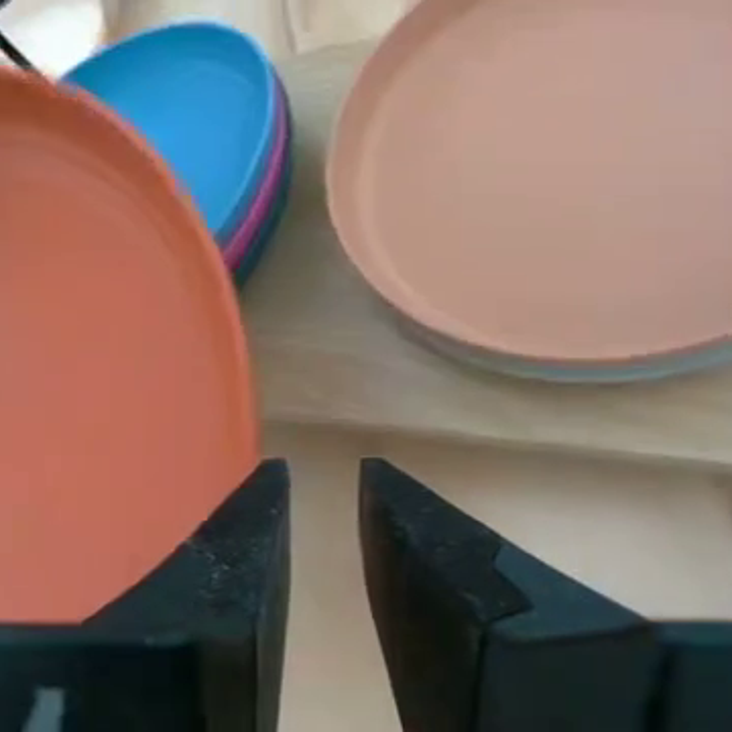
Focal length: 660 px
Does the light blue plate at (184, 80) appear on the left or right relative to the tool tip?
left
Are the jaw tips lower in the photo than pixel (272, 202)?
yes
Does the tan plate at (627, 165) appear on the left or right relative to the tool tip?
right
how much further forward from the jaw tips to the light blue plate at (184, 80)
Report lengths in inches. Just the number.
10.4
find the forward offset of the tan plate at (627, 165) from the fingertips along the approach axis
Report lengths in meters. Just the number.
0.161
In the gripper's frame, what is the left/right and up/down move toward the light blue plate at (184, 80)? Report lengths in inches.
left by 2.1; up by 3.0
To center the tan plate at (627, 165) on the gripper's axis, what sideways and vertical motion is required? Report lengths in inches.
right by 4.8; up by 1.6
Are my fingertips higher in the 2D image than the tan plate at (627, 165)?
no
